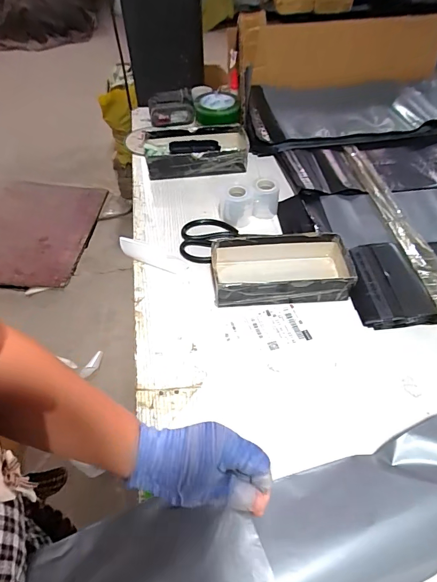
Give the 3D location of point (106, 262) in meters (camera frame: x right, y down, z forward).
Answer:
(-0.540, -0.135, 1.781)

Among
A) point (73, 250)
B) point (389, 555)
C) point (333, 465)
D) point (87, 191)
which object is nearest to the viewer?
point (389, 555)

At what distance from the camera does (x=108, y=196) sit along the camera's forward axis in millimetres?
2078

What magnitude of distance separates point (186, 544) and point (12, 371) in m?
0.220

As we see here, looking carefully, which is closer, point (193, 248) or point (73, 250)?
point (193, 248)

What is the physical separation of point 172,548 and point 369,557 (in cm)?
18.2

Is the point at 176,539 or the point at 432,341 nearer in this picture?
the point at 176,539

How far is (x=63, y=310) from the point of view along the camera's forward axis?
60.95 inches

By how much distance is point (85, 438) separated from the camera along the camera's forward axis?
1.099 feet

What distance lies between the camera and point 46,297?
1.598m

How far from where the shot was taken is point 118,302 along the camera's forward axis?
156.0cm

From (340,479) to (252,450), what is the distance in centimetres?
12.3

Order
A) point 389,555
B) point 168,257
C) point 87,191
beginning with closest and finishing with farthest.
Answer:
point 389,555 < point 168,257 < point 87,191

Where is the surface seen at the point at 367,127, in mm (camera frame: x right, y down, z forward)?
(369, -405, 917)

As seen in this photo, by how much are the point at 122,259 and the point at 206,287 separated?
1246 millimetres

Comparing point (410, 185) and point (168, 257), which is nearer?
point (168, 257)

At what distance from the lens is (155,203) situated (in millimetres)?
765

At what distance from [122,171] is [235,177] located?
1287 millimetres

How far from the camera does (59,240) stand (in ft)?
6.039

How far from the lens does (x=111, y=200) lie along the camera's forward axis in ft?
6.738

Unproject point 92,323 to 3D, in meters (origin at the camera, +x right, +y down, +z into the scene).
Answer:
(-0.505, 0.130, 1.490)

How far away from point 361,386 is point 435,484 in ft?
0.489

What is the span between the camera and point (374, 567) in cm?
34.1
